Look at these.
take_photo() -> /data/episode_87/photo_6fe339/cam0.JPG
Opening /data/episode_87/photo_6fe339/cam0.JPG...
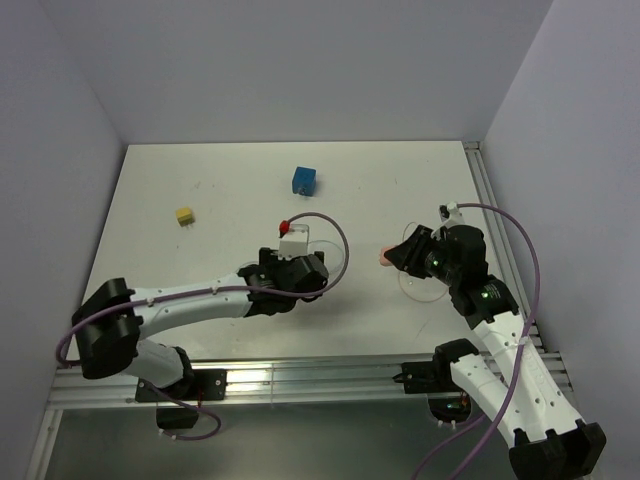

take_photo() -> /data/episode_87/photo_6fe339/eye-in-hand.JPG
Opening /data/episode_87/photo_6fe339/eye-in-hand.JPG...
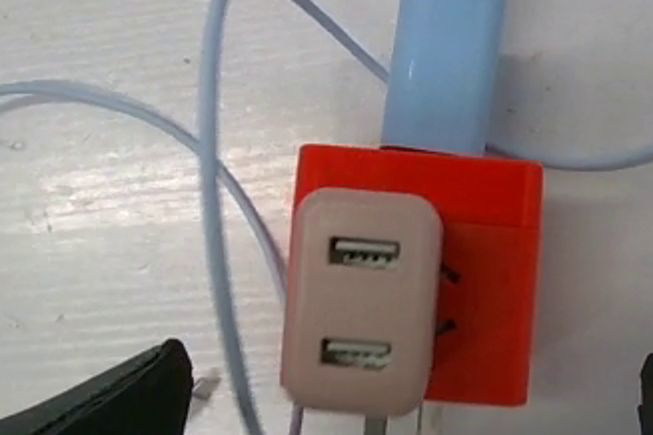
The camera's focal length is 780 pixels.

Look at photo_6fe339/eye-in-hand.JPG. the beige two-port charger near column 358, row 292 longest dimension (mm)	40
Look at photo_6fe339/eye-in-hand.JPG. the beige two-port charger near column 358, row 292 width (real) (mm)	27
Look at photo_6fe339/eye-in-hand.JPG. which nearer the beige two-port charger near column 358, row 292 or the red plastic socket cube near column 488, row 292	beige two-port charger
